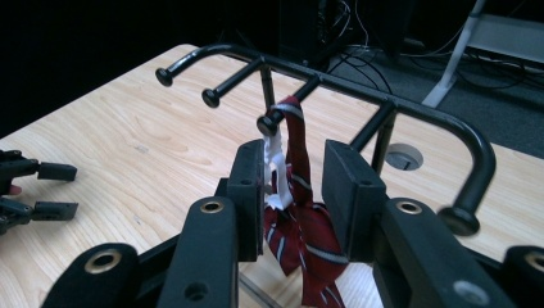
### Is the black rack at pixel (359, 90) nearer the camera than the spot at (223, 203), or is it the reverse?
The spot at (223, 203), by the look of it.

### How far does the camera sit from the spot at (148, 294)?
Depth: 6.1 cm.

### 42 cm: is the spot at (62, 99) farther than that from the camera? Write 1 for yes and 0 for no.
1

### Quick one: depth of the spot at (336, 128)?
It's roughly 41.1 cm from the lens.

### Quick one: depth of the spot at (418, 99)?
Approximately 143.9 cm.

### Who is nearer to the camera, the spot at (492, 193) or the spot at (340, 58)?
The spot at (492, 193).

